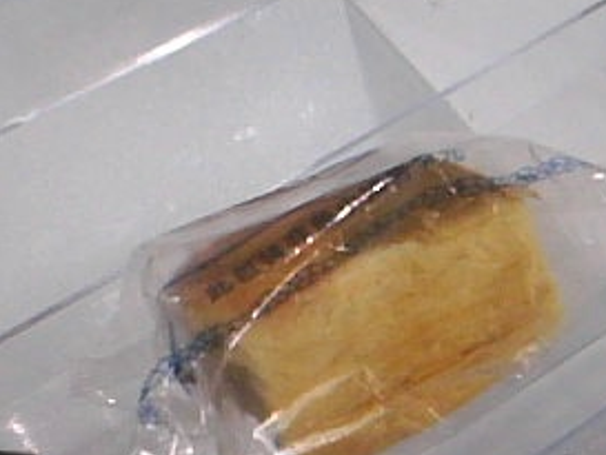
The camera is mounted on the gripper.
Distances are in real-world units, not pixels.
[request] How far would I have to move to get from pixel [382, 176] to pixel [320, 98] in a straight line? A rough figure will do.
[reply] approx. 25 cm
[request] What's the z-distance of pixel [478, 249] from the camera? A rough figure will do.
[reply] approx. 24 cm
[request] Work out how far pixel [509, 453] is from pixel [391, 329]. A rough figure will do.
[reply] approx. 18 cm
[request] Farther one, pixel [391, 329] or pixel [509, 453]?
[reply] pixel [509, 453]
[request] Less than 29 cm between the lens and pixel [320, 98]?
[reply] nope
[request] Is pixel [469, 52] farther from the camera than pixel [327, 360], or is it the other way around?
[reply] pixel [469, 52]
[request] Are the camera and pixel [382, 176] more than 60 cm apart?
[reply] nope
